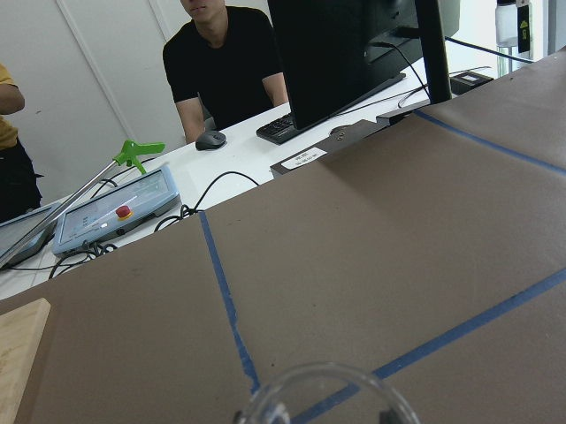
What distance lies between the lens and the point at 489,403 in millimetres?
281

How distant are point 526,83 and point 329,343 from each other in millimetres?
580

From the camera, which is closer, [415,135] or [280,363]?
[280,363]

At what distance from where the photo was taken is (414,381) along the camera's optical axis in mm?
311

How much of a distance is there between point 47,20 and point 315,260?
225.1cm

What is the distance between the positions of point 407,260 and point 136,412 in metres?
0.296

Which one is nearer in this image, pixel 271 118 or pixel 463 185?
pixel 463 185

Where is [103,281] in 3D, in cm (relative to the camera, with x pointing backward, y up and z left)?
(-57.1, -9.9, 25.3)

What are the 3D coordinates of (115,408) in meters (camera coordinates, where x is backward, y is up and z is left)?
(-0.378, -0.184, 0.156)

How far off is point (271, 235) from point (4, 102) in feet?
4.299

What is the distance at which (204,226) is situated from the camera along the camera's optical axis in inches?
24.06

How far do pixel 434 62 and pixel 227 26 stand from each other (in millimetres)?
877

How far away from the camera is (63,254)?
0.891 m

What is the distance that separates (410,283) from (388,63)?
0.543 meters

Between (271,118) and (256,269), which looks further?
(271,118)

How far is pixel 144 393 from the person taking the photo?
1.253ft

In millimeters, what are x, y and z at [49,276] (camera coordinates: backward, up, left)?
(-858, -138, 494)

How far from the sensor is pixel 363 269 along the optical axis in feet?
1.410

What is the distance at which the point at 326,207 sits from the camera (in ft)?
1.813

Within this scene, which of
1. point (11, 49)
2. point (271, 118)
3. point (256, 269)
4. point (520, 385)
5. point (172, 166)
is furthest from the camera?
point (11, 49)

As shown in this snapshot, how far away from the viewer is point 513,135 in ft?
1.832

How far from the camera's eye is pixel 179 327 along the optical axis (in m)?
0.444

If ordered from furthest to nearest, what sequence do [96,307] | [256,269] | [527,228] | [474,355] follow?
[96,307] → [256,269] → [527,228] → [474,355]
